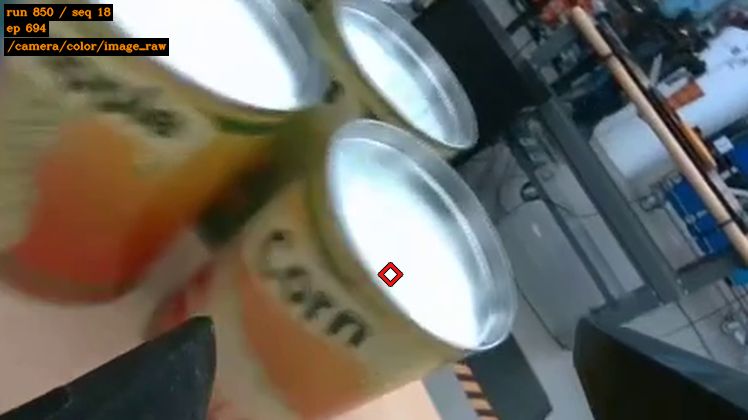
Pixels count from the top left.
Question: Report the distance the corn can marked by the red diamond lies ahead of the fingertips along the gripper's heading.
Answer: ~21 millimeters.

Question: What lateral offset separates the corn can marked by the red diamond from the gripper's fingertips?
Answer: 2 millimeters left.

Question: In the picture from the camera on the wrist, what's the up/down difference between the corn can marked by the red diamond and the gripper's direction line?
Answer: 4 millimeters up.

